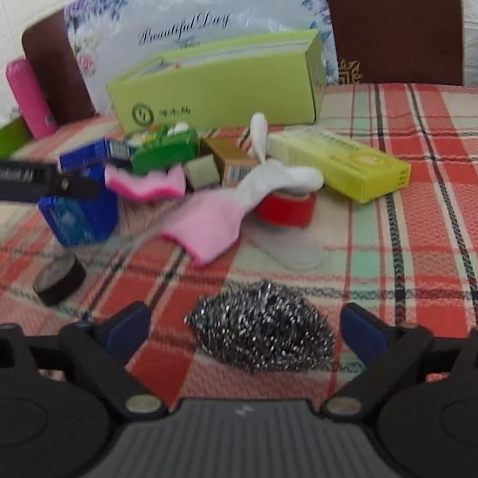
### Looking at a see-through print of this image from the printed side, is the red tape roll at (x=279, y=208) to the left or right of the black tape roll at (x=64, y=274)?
right

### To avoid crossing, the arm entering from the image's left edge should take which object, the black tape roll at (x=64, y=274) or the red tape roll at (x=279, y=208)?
the black tape roll

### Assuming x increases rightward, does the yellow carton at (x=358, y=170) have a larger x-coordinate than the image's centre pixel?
yes

